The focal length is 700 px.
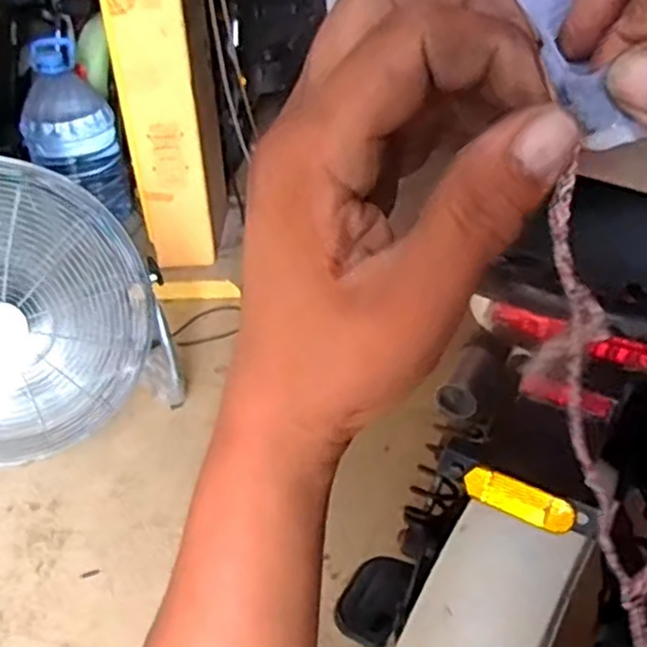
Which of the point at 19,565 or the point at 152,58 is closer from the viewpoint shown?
the point at 19,565

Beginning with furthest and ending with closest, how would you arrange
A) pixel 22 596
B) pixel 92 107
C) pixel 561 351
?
pixel 92 107 > pixel 22 596 > pixel 561 351

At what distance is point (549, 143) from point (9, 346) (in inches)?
41.92

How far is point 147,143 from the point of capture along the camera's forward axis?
5.051 ft

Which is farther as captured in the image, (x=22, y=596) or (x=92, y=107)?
(x=92, y=107)

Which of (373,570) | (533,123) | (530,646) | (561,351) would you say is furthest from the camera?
(373,570)

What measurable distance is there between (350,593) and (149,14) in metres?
1.16

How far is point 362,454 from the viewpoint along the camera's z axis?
1.19 meters

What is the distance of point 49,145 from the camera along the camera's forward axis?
6.010 feet

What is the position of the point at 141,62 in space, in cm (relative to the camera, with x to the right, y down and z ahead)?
(-36.5, -51.0, 144.8)

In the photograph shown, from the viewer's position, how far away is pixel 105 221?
122.8 cm

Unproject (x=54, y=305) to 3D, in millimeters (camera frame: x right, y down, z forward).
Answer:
(-439, -27, 1134)

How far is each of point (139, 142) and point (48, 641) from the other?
1042 mm

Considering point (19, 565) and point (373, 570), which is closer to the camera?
point (373, 570)

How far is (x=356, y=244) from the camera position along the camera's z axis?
8.00 inches

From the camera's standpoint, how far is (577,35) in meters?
0.22

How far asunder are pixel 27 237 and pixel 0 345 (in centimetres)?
17.7

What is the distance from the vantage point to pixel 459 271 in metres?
0.19

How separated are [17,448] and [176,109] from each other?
75.2 centimetres

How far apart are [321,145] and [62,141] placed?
182.4 centimetres

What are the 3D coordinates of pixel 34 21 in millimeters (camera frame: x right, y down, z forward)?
(-925, -950, 2322)

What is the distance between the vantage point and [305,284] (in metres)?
0.20

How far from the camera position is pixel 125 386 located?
1.23 metres
